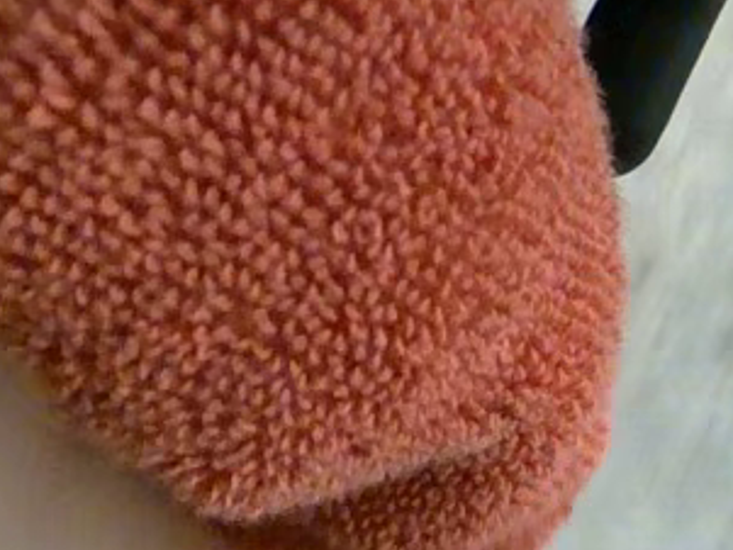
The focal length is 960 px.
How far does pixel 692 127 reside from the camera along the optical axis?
0.494m

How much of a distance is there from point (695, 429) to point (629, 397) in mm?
35

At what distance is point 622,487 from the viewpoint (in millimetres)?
489

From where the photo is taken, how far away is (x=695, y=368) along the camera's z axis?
1.609 ft

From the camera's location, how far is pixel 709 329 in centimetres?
49.1

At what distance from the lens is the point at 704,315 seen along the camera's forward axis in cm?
49.1

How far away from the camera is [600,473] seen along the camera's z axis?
0.489m

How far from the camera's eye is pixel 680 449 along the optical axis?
489 millimetres

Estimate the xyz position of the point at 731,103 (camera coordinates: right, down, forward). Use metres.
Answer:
(0.187, -0.088, 0.494)

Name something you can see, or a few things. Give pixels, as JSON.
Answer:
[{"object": "orange towel", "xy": [269, 183]}]

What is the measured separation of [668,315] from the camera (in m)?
0.491

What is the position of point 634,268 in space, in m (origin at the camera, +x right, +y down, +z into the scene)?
(0.134, -0.004, 0.492)
